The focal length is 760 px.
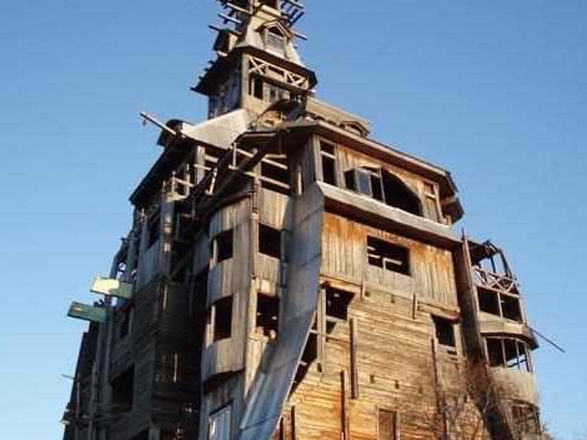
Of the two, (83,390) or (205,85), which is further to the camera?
(205,85)

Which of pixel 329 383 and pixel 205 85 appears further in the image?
pixel 205 85

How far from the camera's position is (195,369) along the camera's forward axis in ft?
114

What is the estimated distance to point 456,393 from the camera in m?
30.2

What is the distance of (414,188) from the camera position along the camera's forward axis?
3599 centimetres

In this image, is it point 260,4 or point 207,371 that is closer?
point 207,371

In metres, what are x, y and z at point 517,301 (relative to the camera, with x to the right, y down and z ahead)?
(11.13, 4.06, 37.82)

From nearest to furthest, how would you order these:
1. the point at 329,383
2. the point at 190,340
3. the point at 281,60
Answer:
the point at 329,383, the point at 190,340, the point at 281,60

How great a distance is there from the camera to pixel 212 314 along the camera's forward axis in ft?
101

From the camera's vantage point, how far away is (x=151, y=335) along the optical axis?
3465 cm

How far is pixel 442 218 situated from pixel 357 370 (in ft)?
35.3

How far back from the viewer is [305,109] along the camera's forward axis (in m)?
37.6

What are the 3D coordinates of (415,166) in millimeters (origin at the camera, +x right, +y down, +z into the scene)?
(5809, -2532, 36322)

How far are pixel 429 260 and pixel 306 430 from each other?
1084cm

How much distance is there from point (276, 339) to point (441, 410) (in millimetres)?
6774

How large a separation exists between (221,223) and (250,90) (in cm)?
1672

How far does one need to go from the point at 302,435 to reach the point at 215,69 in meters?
31.1

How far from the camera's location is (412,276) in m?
32.7

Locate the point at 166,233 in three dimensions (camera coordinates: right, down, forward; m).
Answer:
(-6.26, 0.65, 37.80)

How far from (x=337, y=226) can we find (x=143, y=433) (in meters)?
12.1

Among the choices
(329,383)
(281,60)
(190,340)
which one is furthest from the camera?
(281,60)

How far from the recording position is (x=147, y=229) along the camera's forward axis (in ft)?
134

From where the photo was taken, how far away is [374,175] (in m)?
34.9
